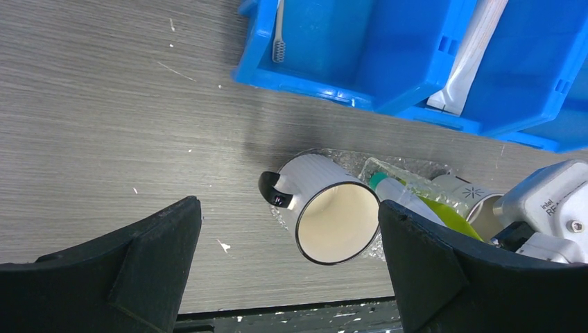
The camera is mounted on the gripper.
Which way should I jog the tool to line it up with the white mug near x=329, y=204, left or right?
right
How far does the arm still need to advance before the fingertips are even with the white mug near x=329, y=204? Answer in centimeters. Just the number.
12.2
